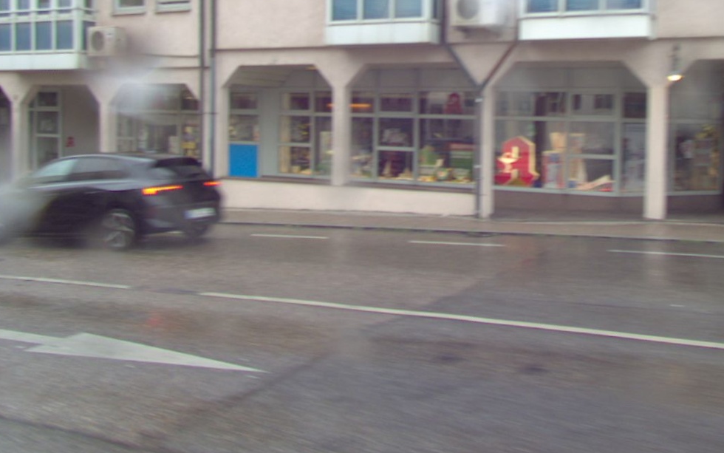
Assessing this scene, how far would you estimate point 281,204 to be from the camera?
16432 mm

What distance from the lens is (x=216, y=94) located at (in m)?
17.0

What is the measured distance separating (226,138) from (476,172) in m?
5.84

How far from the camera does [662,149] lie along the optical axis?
492 inches

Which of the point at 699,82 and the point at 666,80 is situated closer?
the point at 666,80

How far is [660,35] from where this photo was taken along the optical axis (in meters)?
12.2

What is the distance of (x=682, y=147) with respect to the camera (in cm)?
1533

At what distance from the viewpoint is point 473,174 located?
17.1 m

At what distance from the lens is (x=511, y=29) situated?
1331cm

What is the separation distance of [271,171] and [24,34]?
7.02m

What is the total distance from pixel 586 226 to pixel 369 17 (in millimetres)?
5703

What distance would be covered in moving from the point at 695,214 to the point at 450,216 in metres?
5.02

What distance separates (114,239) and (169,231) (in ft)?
3.48

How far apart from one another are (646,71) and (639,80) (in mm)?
2575

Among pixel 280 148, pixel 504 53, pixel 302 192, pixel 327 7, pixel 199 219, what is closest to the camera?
pixel 199 219

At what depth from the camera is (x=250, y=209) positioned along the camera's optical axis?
11.3 metres

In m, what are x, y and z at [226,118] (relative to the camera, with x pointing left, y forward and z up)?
(3.13, 17.20, 2.44)

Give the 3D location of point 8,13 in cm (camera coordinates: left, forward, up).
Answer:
(900, 1909, 530)

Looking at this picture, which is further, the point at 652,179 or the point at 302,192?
the point at 302,192

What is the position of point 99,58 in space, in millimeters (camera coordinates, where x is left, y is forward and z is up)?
(6250, 17774, 3914)

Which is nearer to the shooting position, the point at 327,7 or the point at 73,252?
the point at 73,252

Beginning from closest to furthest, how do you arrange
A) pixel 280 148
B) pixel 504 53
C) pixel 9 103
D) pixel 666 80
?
pixel 666 80
pixel 504 53
pixel 280 148
pixel 9 103

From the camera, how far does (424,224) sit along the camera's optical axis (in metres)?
13.8
